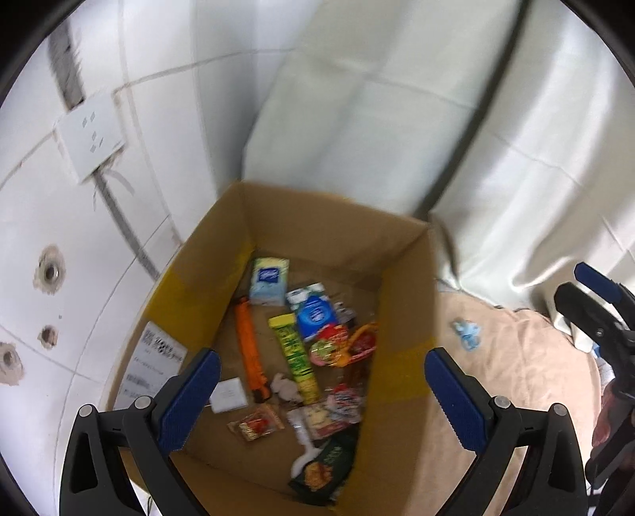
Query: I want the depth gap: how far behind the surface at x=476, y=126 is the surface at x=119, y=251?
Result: 9.0 cm.
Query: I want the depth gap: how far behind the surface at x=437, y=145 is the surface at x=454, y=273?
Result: 15.1 cm.
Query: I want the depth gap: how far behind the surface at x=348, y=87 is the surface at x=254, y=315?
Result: 13.6 cm.
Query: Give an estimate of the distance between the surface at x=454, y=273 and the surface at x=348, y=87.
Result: 34.4 cm.
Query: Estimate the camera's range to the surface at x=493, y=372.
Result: 31.2 cm.
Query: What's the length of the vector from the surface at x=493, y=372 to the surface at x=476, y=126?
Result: 37.7 cm.
